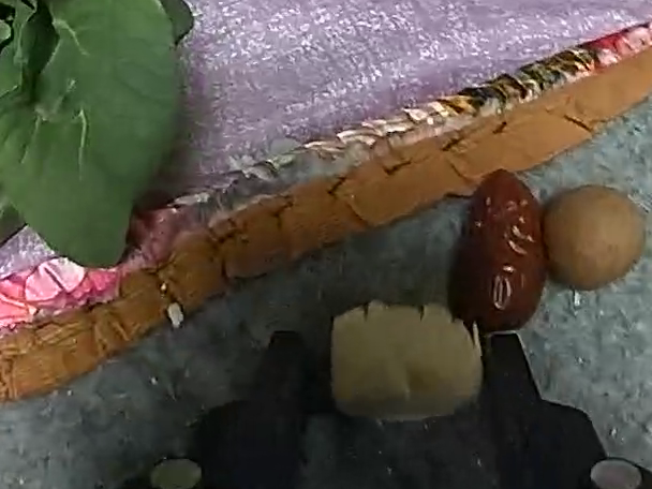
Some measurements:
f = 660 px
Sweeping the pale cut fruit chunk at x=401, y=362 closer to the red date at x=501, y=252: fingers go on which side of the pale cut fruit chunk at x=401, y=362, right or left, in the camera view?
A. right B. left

B.

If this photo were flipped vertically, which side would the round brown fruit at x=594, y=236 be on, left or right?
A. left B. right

B.

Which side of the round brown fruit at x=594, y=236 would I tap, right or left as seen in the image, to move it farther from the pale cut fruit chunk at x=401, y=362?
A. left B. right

A.

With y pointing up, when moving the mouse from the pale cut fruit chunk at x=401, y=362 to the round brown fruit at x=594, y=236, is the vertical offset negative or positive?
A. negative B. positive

B.

